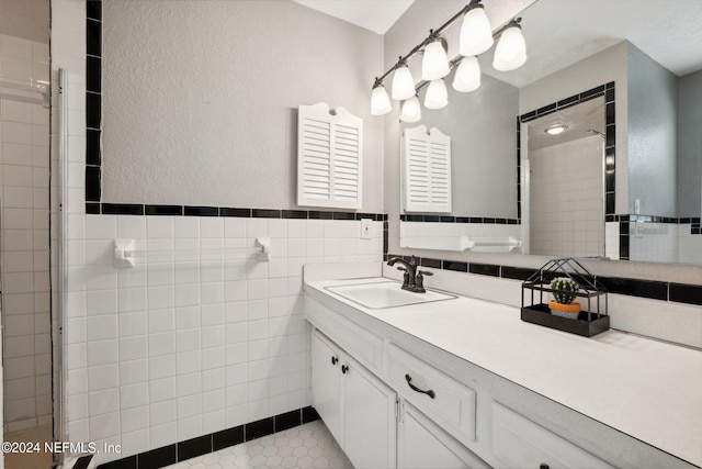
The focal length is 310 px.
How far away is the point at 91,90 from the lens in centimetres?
132

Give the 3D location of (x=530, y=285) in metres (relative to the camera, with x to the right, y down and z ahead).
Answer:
(0.64, 0.18, 1.09)

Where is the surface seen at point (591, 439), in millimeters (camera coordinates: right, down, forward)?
(399, 340, 507)

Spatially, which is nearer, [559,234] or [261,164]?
[559,234]

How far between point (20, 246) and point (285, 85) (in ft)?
4.54

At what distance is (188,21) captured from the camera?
150cm

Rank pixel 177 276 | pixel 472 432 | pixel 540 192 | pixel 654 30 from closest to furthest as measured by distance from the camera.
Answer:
pixel 472 432 < pixel 654 30 < pixel 540 192 < pixel 177 276

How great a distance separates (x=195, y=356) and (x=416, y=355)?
1.17m

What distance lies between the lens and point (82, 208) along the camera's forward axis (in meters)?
1.31

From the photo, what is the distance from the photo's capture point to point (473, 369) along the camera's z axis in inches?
28.2

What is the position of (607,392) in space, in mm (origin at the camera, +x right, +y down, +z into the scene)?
(487, 301, 582)

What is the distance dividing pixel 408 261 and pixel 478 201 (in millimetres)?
468

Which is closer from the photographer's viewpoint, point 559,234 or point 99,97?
point 559,234

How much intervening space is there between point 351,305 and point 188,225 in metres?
0.89

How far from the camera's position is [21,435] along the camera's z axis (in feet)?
3.79

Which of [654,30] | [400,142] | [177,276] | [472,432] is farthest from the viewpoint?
[400,142]

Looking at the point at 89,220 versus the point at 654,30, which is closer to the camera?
the point at 654,30

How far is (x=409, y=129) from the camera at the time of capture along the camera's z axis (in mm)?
1833

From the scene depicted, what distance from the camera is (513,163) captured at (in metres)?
1.27

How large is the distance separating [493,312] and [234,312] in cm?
123

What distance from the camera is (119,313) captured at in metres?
1.37

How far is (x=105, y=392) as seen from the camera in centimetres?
136

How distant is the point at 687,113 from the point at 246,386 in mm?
2026
